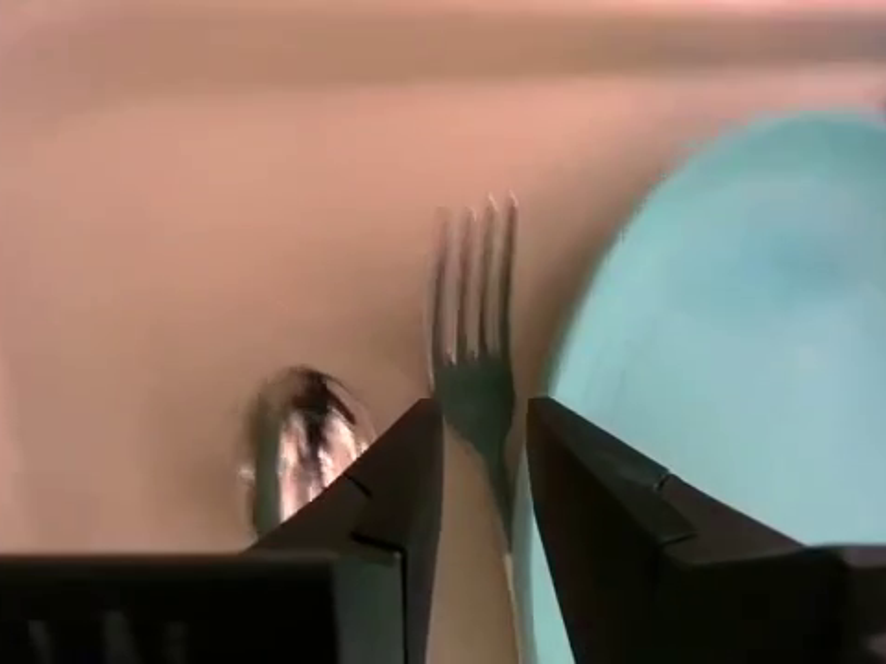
How far does the spoon seen at x=298, y=452 sit to either side of the jaws? (Unit: millimeters) Answer: 43 mm to the left
Tell me the sideways distance I'd have to cover to line up with the fork seen at x=473, y=316. (Unit: millimeters) Answer: 2 mm to the left
For this frame, decide whether the end effector is aligned with the plate seen at x=779, y=332 to within 50 mm. Answer yes or no. Answer: No
How far to the side of the end effector does the tray seen at x=131, y=220 lie? (Unit: millimeters) Answer: 80 mm to the left
What is the remaining forward travel for the fingers to reach the plate seen at x=779, y=332? (Unit: millimeters) Answer: Roughly 98 mm
Along the gripper's pointing direction, would the fork seen at x=473, y=316 lie beyond a 82 mm advance? Answer yes or no. Answer: No
